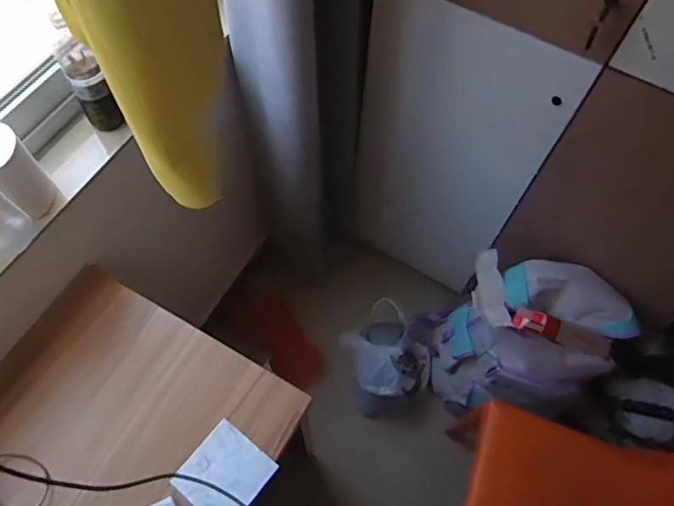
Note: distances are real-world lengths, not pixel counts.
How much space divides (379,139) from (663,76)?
63.3 centimetres

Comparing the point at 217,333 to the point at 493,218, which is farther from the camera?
the point at 217,333

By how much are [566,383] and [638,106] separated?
0.71 m

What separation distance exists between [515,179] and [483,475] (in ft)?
2.25

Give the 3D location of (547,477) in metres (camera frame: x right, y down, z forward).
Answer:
(0.479, 0.510, 1.210)

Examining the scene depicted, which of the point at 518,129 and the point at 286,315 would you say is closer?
the point at 518,129

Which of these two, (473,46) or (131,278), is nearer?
(473,46)

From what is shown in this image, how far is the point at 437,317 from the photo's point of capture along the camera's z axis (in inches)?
65.91

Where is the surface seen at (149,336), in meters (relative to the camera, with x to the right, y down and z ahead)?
(-0.333, 0.149, 0.950)

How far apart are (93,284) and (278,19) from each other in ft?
1.92

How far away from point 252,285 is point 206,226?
0.25 metres

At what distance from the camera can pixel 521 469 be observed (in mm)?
1225

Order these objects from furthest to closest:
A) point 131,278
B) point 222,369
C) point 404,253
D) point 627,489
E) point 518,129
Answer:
point 404,253 → point 131,278 → point 627,489 → point 518,129 → point 222,369

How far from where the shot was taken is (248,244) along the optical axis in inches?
60.76

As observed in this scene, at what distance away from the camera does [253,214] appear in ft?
4.95

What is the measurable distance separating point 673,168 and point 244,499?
37.78 inches

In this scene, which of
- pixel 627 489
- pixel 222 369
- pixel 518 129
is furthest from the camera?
pixel 627 489

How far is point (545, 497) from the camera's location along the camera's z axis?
1.21 metres

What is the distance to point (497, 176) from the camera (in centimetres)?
117.0

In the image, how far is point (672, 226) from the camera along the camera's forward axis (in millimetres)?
1117

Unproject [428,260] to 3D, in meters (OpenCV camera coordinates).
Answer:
(0.271, 0.021, 1.584)

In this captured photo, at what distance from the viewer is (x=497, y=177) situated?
1.17 meters

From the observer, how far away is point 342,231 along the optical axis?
63.55 inches
